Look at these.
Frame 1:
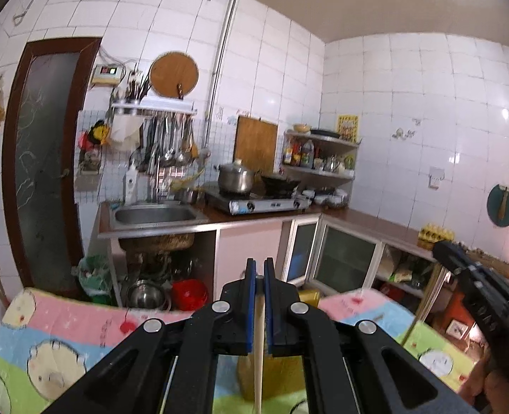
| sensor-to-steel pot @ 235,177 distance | 134.4 cm |
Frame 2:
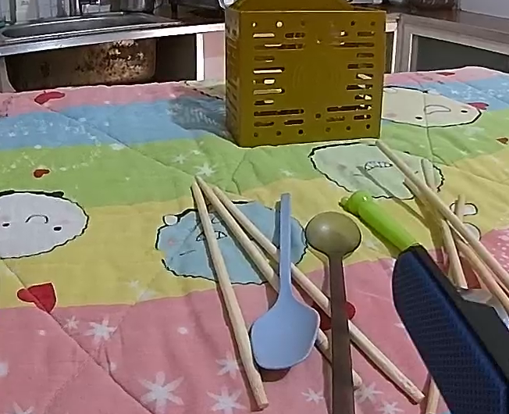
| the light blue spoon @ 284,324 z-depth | 23.0 cm |
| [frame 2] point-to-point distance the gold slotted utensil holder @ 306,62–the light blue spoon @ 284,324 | 28.0 cm |
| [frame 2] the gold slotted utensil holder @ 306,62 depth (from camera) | 43.4 cm |
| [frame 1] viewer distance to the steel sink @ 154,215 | 110.1 cm |
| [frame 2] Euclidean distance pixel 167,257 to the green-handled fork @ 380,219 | 14.2 cm |
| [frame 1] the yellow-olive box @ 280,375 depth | 23.5 cm |
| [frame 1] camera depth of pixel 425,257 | 101.1 cm |
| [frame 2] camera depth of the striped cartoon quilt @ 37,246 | 28.5 cm |
